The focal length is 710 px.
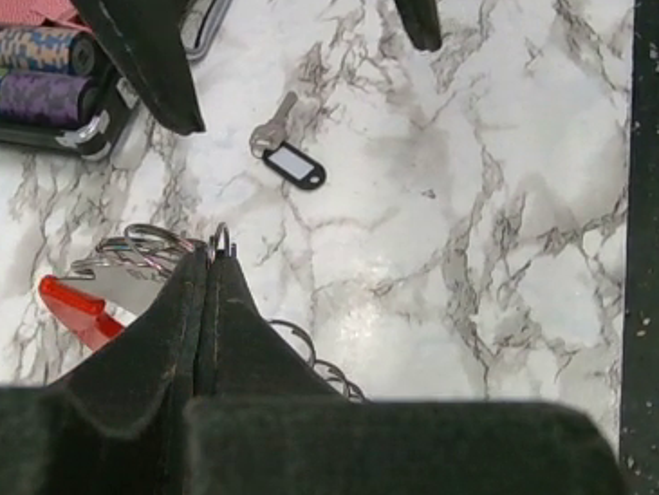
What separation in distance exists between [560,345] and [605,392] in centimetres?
3.0

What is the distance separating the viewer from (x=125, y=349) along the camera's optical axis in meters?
0.09

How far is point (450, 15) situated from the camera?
0.51 m

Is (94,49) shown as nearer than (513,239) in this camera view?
No

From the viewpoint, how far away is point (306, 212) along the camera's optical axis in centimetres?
43.8

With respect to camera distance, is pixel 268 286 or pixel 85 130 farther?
pixel 85 130

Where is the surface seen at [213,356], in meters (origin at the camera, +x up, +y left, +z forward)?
(-0.014, 0.015, 0.093)

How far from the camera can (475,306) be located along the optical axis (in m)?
0.40

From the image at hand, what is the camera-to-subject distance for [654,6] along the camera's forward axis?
489mm

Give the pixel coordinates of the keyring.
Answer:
(143,257)

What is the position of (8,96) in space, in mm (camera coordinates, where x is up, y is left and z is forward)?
(104, 222, 460)

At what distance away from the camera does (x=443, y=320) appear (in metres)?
0.39

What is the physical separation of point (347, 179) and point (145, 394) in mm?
373

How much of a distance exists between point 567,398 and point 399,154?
0.17 meters

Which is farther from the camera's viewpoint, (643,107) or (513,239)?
(643,107)

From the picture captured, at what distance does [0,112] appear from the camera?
0.47 m

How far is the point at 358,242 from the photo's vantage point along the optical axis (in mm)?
423

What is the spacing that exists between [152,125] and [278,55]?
4.16 inches
